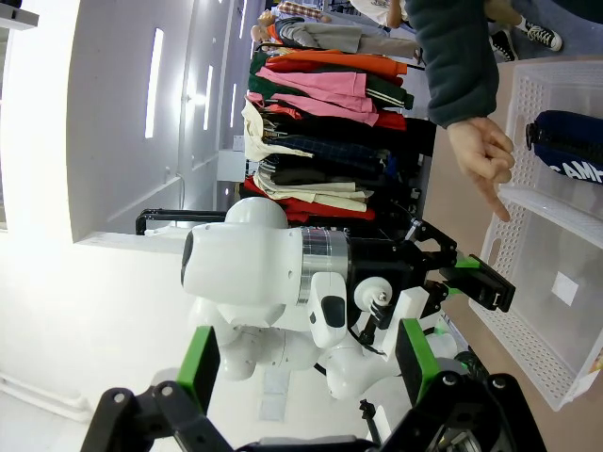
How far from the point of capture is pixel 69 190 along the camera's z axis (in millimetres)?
1686

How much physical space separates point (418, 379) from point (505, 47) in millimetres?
2069

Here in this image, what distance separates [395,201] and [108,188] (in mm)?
2400

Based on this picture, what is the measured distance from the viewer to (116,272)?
178.9cm

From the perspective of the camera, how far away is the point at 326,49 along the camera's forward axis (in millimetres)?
1774

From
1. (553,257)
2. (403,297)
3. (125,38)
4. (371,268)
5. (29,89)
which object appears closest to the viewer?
(403,297)

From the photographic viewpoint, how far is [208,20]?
3.788m

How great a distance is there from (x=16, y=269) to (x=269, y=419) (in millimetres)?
2131

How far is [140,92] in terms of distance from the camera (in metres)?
2.443

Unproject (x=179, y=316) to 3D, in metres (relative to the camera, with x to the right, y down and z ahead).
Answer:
(-0.720, 0.493, 1.855)

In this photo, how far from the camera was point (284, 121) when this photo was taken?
1752 mm

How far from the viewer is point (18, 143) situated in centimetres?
151.6

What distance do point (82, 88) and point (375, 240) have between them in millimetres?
2087

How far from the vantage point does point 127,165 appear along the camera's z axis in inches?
96.12

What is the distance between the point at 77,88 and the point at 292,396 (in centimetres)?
250.2

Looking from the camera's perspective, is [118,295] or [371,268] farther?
[118,295]

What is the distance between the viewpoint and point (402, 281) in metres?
0.340

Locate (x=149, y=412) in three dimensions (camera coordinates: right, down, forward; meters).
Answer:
(-0.047, 0.055, 0.087)

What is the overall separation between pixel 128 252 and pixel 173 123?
2.029 meters

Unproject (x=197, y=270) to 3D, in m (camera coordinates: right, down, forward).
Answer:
(-0.107, 0.039, 0.332)

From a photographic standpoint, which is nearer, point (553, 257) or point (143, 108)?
point (553, 257)

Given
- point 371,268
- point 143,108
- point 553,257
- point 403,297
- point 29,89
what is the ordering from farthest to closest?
point 143,108 > point 29,89 > point 553,257 > point 371,268 > point 403,297

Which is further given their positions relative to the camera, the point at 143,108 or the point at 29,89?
the point at 143,108
